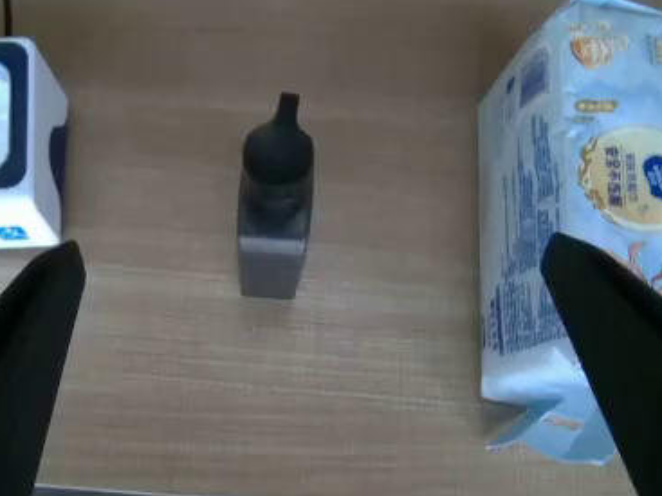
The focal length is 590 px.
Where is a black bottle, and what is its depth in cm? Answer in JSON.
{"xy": [276, 183], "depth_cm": 25.2}
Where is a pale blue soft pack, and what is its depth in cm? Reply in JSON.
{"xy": [581, 119], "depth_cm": 29.8}
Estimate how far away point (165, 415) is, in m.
0.36
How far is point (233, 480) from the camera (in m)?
0.35
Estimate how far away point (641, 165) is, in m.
0.29
